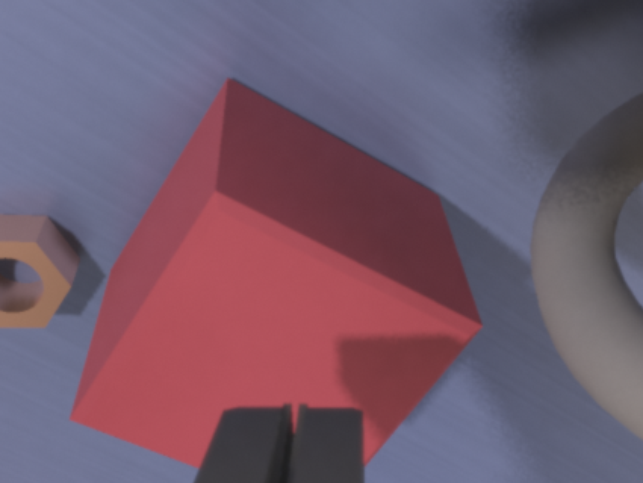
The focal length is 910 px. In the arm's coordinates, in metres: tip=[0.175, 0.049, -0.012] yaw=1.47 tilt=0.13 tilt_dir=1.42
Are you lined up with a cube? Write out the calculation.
Cube: pixel (274, 288)
Where the gripper would land: (291, 289)
Offset right in the picture ≈ -0.002 m
Offset up in the picture ≈ 0.000 m
Picture right, in the arm's axes = (cos(yaw), sin(yaw)) = (cos(1.47), sin(1.47)) = (0.101, 0.995)
Picture up, in the arm's axes = (-sin(yaw), cos(yaw)) = (-0.995, 0.101)
Move = offset right * picture right + offset up * picture up = -0.002 * (0.101, 0.995) + 0.000 * (-0.995, 0.101) = (0.000, -0.002) m
Target = tip + move = (0.175, 0.049) + (0.000, -0.002) = (0.175, 0.047) m
Length of the move = sqrt(0.000^2 + (-0.002)^2) = 0.002 m
Lined up (within 0.02 m)? 0.002 < 0.02, so yes
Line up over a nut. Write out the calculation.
Nut: pixel (3, 292)
Where the gripper would land: (291, 289)
Offset right in the picture ≈ -0.047 m
Offset up in the picture ≈ -0.021 m
Picture right, in the arm's axes = (cos(yaw), sin(yaw)) = (cos(1.47), sin(1.47)) = (0.101, 0.995)
Picture up, in the arm's axes = (-sin(yaw), cos(yaw)) = (-0.995, 0.101)
Move = offset right * picture right + offset up * picture up = -0.047 * (0.101, 0.995) + (-0.021) * (-0.995, 0.101) = (0.016, -0.049) m
Target = tip + move = (0.175, 0.049) + (0.016, -0.049) = (0.191, 0.000) m
Length of the move = sqrt(0.016^2 + (-0.049)^2) = 0.052 m
Lined up before the move (within 0.02 m)? 0.052 >= 0.02, so no
